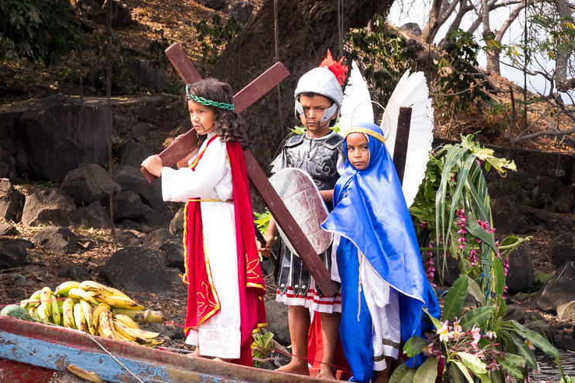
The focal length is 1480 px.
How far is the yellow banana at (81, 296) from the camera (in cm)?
796.1
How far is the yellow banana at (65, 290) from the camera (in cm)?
812.5
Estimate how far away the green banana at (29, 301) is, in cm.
802.3
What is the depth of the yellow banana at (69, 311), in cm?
775.0
